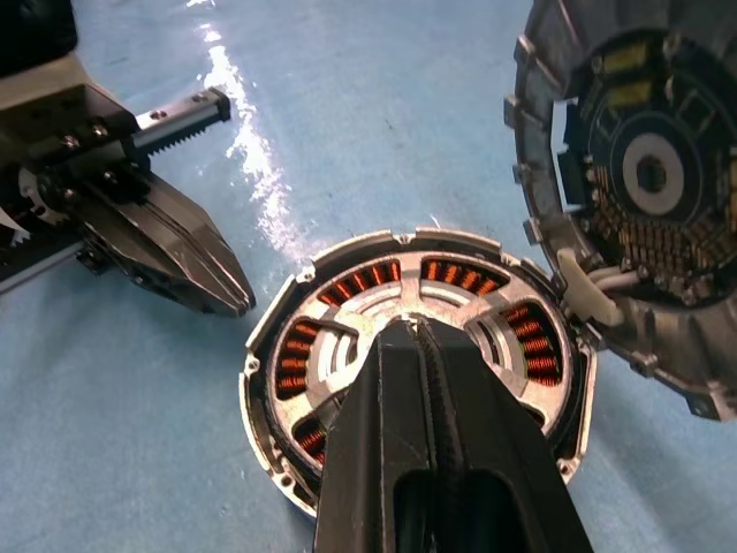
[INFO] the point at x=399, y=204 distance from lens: 0.208 m
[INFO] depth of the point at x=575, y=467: 0.106 m
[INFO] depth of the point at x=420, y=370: 0.076 m
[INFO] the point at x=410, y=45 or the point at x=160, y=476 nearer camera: the point at x=160, y=476
